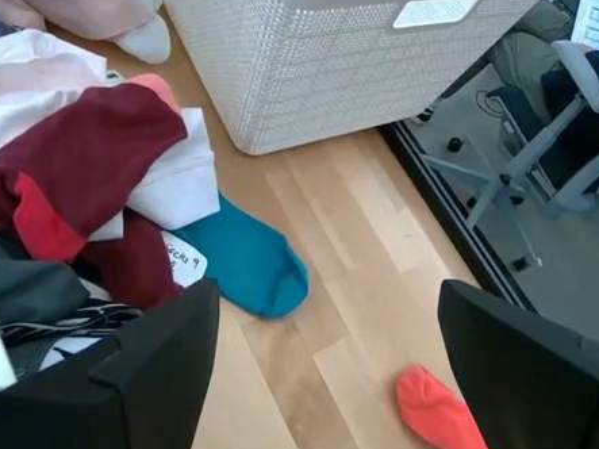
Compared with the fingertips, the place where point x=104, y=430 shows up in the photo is lower.
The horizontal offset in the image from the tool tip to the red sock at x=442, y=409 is 11.2 cm right.
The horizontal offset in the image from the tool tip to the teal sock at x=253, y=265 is 4.6 cm left.
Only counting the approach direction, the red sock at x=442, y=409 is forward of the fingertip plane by 18.9 cm.
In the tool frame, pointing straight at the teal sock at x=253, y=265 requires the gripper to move down.
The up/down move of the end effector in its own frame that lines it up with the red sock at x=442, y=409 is 21.0 cm down.
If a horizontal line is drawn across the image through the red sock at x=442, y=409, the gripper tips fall above it.
